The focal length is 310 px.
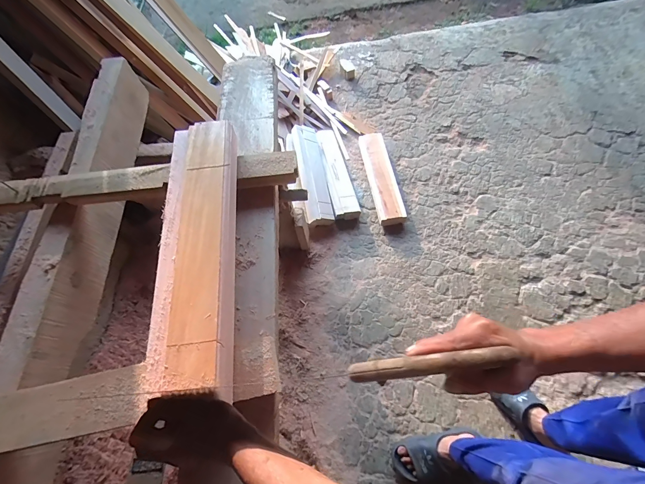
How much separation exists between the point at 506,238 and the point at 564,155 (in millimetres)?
553

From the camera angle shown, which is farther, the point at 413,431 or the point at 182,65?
the point at 182,65

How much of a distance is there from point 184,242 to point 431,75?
1.765 m

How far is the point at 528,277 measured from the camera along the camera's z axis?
47.66 inches

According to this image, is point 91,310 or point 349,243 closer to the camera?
point 91,310

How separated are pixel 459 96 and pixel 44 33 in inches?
67.37

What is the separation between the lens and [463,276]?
4.059ft

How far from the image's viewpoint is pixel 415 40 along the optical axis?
74.93 inches

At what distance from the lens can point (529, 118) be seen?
1.581 metres

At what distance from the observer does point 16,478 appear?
0.481 meters

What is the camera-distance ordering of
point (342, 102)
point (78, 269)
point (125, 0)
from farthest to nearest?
point (342, 102) > point (125, 0) > point (78, 269)

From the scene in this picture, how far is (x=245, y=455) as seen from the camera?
33.1 cm

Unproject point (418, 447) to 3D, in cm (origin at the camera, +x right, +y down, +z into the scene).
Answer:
(29.3, 62.5, 95.8)

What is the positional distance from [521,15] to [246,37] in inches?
69.93

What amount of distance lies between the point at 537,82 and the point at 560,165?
22.73 inches

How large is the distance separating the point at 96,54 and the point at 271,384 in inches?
43.44

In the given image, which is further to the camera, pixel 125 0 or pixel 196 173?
pixel 125 0

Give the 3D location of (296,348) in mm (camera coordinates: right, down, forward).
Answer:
(-94, 388, 1149)

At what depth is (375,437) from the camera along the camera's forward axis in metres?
1.025

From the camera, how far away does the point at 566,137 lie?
4.933 ft

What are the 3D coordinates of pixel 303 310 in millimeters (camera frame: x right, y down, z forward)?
(-74, 265, 1212)

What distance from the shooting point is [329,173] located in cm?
142.0

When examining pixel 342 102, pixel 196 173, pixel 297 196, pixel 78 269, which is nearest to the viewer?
pixel 196 173
